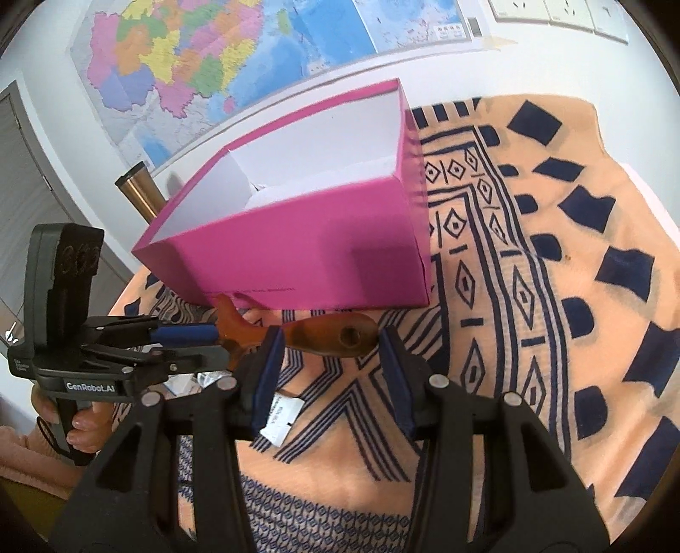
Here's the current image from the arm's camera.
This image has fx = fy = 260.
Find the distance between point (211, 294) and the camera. 24.8 cm
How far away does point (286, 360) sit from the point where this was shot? 19.2 cm
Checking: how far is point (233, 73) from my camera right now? 33.2 cm
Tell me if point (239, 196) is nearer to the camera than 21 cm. No
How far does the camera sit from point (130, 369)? 10.3 cm
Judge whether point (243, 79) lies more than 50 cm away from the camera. No
